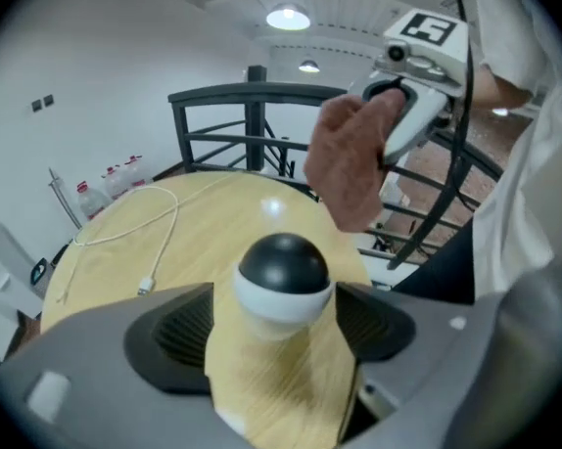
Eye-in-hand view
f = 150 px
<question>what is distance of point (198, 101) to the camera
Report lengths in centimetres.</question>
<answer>Maybe 45.0 cm.</answer>
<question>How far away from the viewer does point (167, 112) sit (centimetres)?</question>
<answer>Estimated at 120.3 cm.</answer>
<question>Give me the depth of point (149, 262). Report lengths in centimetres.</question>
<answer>Looks like 16.3 cm.</answer>
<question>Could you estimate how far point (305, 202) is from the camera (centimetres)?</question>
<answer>About 29.8 cm from the camera.</answer>
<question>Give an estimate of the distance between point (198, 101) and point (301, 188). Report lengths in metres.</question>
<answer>It's about 0.595 m.</answer>
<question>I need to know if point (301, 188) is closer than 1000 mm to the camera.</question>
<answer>yes</answer>
